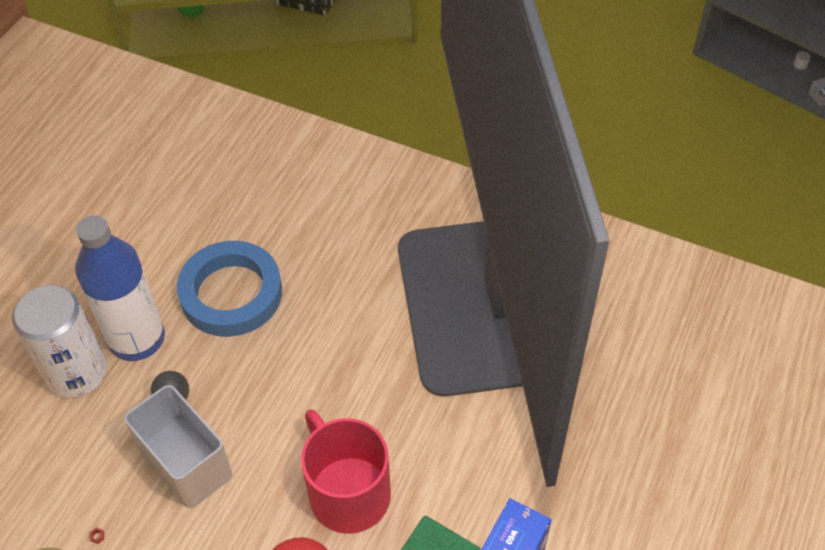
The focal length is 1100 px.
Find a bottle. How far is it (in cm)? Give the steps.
Location: (118, 291)
Edge pixels: (87, 300), (144, 275)
Apparent size = √((144 - 87)² + (300 - 275)²) = 62 px
Real size ≈ 6.1 cm
Distance from the camera = focal length × real size / apparent size = 1100 × 6.1 / 62 = 108.2 cm
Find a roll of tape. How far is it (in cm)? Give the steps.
Location: (242, 314)
Edge pixels: (180, 304), (278, 272)
Apparent size = √((278 - 180)² + (304 - 272)²) = 103 px
Real size ≈ 11.2 cm
Distance from the camera = focal length × real size / apparent size = 1100 × 11.2 / 103 = 119.6 cm
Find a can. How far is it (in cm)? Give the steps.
Location: (59, 340)
Edge pixels: (30, 356), (89, 326)
Apparent size = √((89 - 30)² + (356 - 326)²) = 66 px
Real size ≈ 6.3 cm
Distance from the camera = focal length × real size / apparent size = 1100 × 6.3 / 66 = 105.0 cm
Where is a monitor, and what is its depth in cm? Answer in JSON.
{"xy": [522, 228], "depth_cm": 90.8}
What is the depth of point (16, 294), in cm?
124.4
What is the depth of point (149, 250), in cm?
127.7
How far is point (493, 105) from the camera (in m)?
0.970
